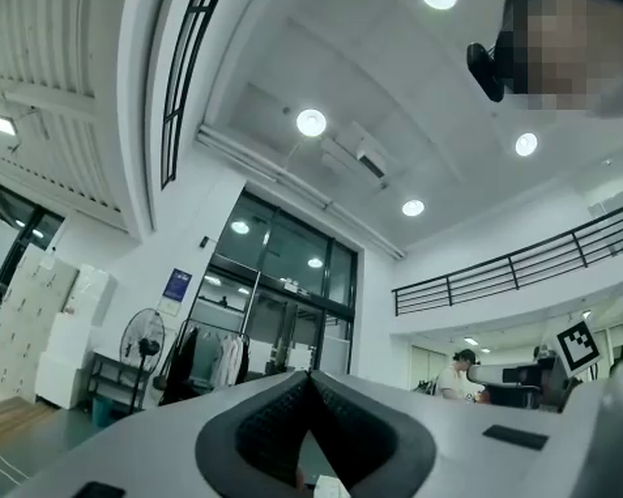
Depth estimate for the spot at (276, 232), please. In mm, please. About 4676 mm
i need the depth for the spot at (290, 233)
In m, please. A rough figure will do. About 4.92 m
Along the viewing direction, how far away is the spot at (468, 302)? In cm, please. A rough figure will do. About 401 cm
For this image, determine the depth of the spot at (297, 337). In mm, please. About 3820 mm
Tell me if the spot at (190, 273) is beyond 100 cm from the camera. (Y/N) Y
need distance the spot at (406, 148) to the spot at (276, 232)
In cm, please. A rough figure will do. About 384 cm
